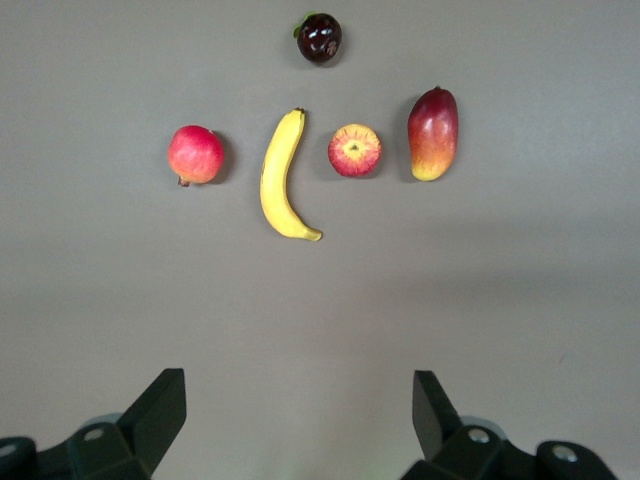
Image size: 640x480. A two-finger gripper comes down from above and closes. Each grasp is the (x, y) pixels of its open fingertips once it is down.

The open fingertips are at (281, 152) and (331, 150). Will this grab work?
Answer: No

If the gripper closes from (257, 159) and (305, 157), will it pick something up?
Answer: Yes

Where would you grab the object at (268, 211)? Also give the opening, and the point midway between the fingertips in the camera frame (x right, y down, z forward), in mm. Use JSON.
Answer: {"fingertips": [[257, 183], [296, 177]], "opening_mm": 60, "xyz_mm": [-69, -95, 578]}

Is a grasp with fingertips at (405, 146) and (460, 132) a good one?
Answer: Yes

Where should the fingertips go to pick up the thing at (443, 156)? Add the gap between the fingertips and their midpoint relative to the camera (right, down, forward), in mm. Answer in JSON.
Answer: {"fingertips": [[400, 138], [462, 131]], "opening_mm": 85, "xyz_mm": [150, -150, 533]}

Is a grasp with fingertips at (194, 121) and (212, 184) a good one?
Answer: Yes

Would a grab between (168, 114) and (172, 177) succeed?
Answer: No

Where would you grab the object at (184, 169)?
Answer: [[196, 186], [201, 122]]

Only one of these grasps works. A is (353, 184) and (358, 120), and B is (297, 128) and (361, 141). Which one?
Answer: A

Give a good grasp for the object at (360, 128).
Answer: [[322, 146], [386, 157]]

